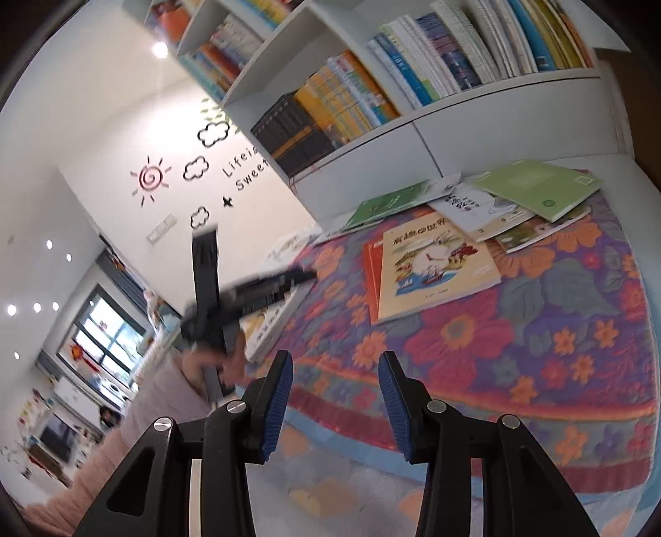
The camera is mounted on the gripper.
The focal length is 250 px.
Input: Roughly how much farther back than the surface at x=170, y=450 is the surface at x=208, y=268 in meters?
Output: 0.190
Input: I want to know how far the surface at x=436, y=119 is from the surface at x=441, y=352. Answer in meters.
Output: 0.489
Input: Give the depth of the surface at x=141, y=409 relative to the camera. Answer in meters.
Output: 0.277
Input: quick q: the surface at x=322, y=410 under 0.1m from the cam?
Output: Nope
